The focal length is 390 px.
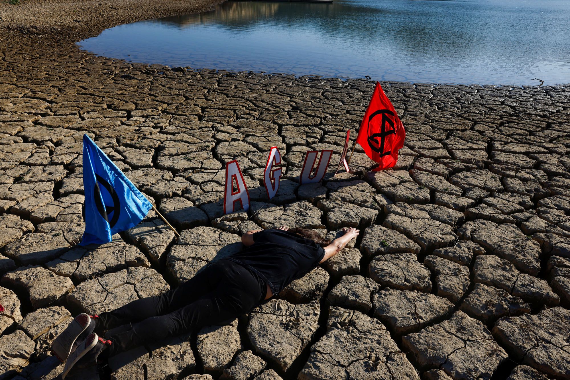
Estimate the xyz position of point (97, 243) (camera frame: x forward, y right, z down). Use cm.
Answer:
(282, -135, 39)

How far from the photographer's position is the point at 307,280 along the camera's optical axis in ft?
8.61

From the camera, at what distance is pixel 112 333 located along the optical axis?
2088 mm

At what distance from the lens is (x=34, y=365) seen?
1.98 m

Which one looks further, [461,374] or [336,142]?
[336,142]

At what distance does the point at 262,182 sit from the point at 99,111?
3.16 meters

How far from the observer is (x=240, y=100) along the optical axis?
22.0ft

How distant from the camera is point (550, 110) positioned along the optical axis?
719 centimetres

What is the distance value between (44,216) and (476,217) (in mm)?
3667

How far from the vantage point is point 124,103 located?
20.0ft

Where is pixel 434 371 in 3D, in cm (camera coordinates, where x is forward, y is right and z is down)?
(207, 80, 96)

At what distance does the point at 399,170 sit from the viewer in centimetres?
436

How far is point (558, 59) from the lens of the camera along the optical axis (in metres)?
14.2

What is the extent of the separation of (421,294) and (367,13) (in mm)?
31825

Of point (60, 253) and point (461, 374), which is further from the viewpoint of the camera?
point (60, 253)

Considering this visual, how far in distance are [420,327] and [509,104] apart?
21.9 ft

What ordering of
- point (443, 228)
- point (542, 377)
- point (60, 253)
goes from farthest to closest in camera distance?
point (443, 228) > point (60, 253) > point (542, 377)

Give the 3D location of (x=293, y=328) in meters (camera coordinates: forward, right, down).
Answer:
(2.28, 0.05, 0.81)

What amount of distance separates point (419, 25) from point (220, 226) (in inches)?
948

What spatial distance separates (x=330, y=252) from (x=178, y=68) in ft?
24.9

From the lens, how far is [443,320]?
2.39 meters

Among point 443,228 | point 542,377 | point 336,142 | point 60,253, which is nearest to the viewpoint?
point 542,377

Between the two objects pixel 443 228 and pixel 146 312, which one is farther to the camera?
pixel 443 228
